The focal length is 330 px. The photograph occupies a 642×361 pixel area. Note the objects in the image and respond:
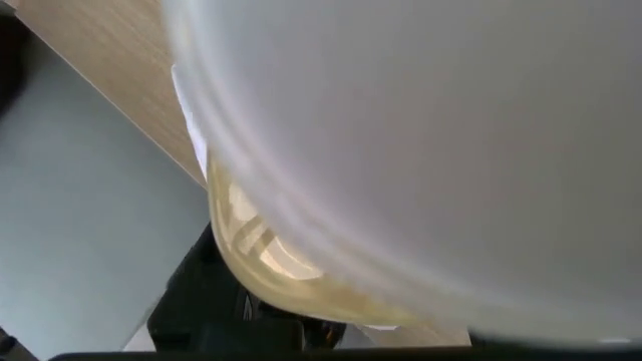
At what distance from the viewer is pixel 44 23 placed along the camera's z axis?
40.9cm

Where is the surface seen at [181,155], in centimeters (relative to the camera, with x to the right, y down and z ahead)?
(-13.6, -2.2, 32.3)

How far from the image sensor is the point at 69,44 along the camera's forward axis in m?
0.388

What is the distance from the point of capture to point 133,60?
0.362 meters

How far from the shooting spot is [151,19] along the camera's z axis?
373 millimetres

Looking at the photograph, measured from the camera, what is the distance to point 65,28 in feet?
1.304

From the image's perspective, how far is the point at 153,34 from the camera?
366mm

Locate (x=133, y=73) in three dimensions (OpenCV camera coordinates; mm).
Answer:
(-202, -114, 357)

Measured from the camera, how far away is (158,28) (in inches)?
14.45

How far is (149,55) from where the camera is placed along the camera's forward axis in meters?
0.359

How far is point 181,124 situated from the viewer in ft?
1.085
